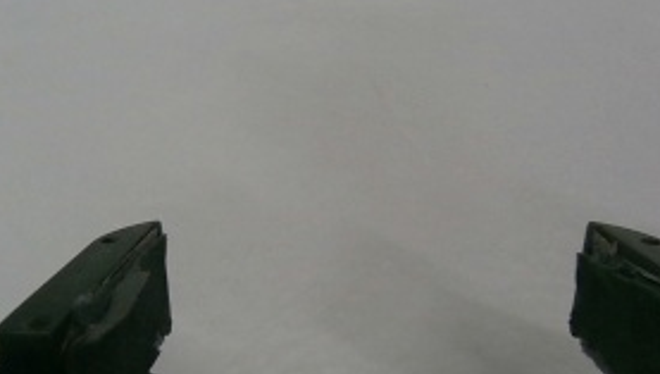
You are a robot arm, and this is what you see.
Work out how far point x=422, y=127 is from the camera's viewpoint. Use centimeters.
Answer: 15.7 cm.
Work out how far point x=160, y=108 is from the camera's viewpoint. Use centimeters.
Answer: 17.4 cm.
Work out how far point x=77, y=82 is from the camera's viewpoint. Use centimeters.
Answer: 18.4 cm.
